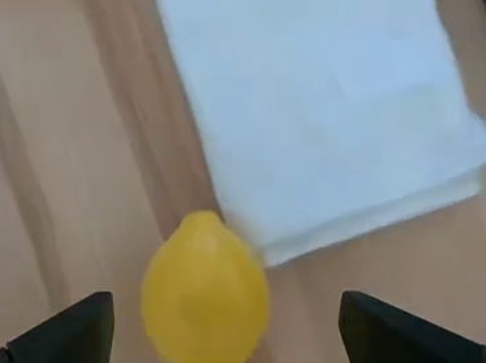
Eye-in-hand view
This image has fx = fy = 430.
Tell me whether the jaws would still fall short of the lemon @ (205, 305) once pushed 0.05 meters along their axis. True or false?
false
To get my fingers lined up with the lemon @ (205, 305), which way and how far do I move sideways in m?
left 0.006
